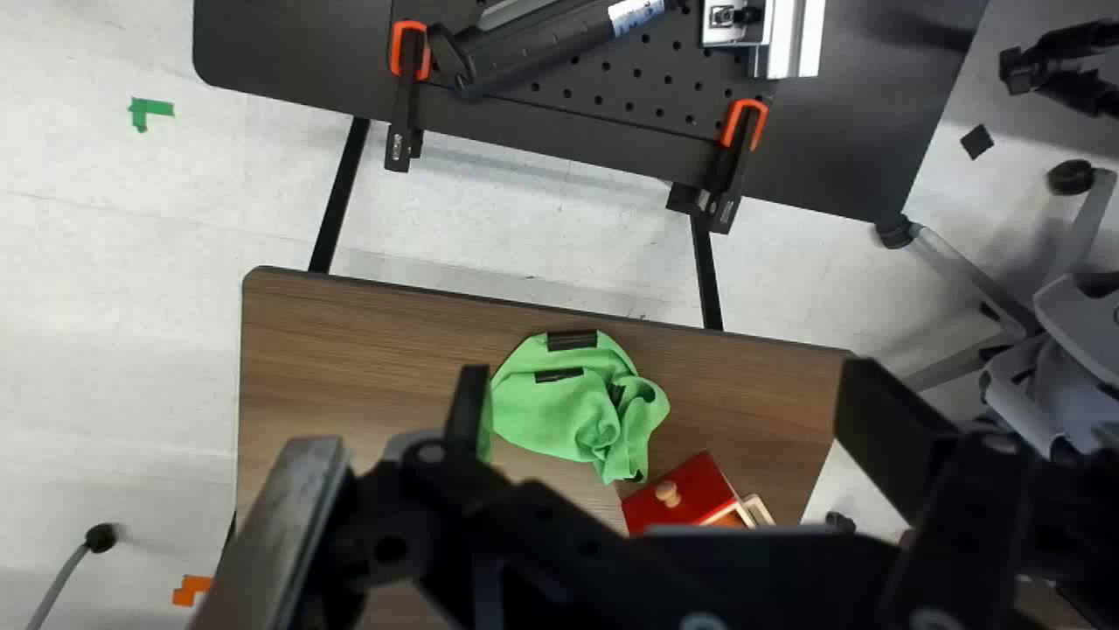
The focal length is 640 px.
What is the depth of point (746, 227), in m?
1.376
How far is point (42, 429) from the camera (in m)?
1.410
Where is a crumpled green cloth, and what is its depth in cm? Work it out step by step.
Pixel: (568, 402)
Endpoints: (566, 460), (591, 329)
Size in the image = √((591 - 566)² + (460 - 329)²) = 133 px
True size ≈ 13.6 cm
Distance = focal length × true size / size in the image = 640 × 13.6 / 133 = 65.4 cm
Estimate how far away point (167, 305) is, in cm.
132.7
